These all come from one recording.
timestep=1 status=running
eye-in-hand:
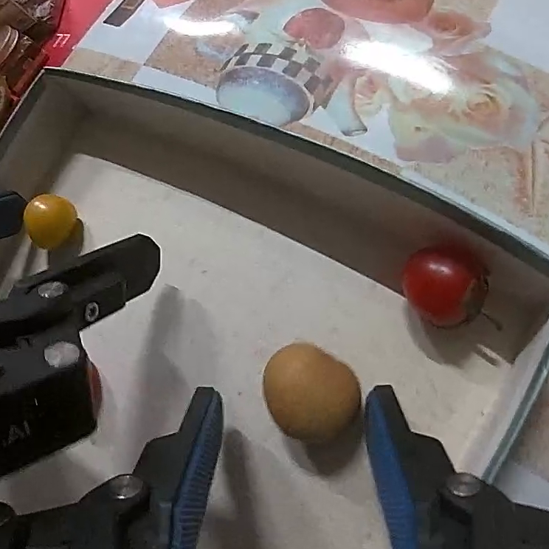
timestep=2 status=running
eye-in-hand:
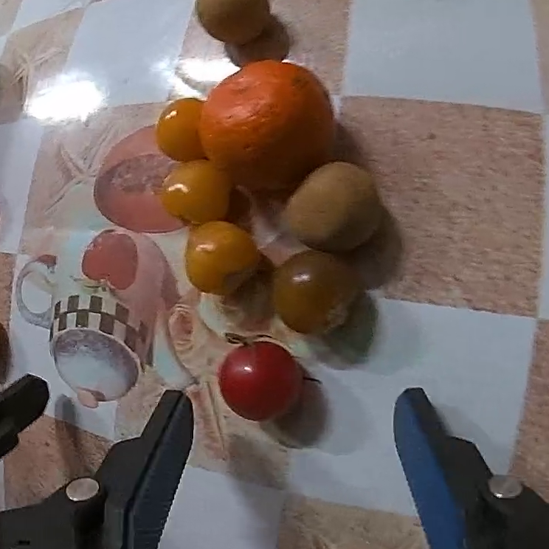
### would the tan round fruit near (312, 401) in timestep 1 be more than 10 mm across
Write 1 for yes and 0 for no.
1

